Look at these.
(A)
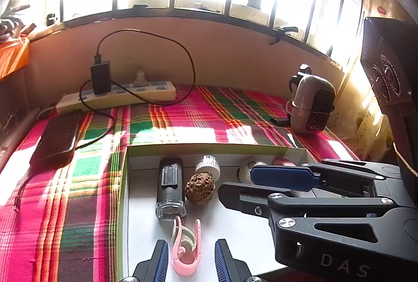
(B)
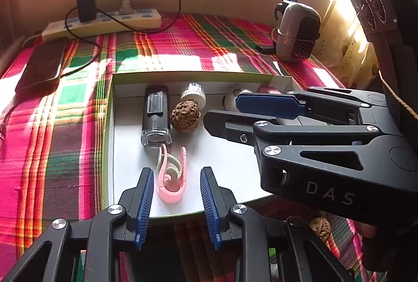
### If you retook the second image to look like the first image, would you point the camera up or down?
up

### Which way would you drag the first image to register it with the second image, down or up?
up

